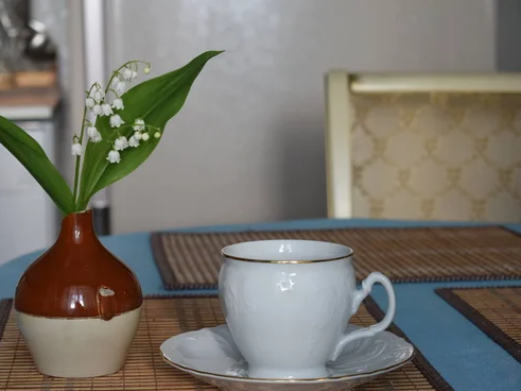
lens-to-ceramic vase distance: 941 mm
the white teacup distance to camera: 903 mm
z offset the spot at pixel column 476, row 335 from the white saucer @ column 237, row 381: 177 mm
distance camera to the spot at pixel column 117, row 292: 953 mm
